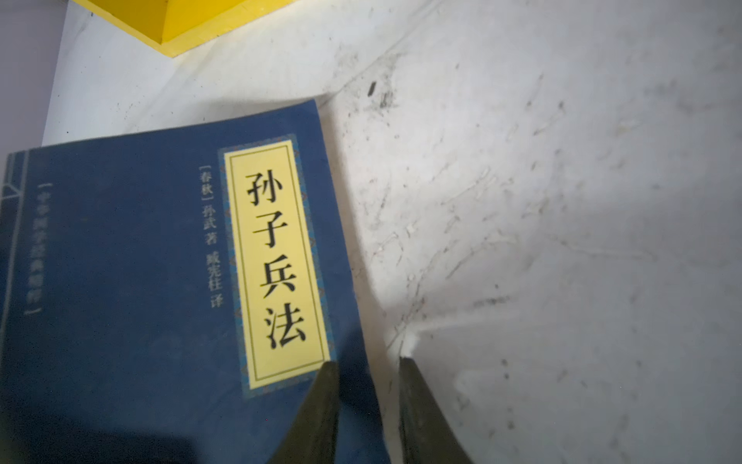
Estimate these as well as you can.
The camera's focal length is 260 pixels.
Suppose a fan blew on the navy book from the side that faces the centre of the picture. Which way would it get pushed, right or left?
left
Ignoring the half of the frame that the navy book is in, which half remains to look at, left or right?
right
